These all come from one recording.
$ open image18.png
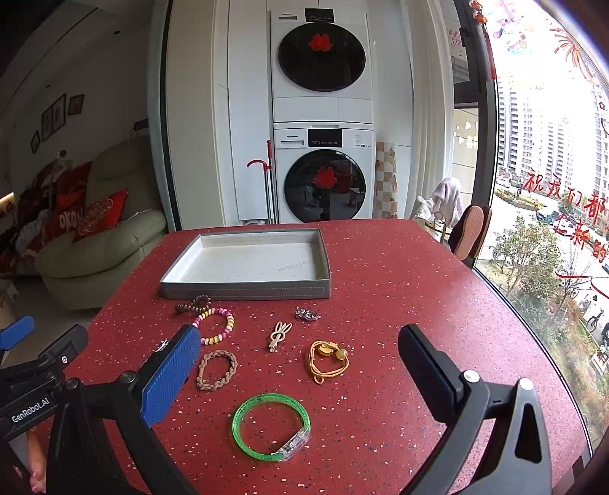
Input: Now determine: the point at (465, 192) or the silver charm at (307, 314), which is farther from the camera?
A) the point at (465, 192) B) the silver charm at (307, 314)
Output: A) the point at (465, 192)
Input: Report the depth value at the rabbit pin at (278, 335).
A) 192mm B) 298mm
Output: B) 298mm
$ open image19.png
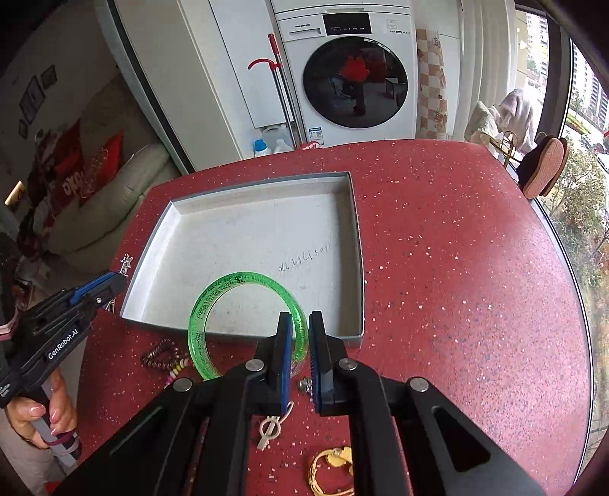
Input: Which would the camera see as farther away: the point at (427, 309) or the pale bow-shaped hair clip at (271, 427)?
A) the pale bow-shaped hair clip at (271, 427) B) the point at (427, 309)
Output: B) the point at (427, 309)
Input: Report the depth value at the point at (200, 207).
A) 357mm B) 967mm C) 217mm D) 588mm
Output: A) 357mm
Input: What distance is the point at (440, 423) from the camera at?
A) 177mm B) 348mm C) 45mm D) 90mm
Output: C) 45mm
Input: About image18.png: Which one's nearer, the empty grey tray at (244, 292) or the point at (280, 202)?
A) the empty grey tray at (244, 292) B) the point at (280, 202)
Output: A) the empty grey tray at (244, 292)
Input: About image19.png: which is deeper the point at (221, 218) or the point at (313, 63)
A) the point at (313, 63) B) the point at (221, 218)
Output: A) the point at (313, 63)
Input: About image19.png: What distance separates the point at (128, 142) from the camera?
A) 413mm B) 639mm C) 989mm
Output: C) 989mm
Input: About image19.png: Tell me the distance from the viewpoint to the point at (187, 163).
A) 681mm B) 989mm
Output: B) 989mm
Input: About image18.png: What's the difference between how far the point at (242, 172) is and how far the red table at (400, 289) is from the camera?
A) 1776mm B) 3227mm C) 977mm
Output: C) 977mm
